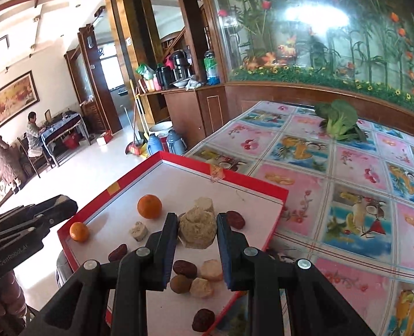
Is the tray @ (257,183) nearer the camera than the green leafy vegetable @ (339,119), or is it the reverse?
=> tray
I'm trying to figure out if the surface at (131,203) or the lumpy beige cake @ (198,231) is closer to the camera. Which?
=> lumpy beige cake @ (198,231)
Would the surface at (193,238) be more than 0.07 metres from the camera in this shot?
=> yes
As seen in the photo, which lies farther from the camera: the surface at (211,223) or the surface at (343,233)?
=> surface at (343,233)
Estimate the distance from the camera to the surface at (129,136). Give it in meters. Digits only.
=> 2.835
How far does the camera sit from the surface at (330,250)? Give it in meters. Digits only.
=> 0.163
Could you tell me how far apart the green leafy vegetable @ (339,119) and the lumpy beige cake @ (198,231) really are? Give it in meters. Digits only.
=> 0.424
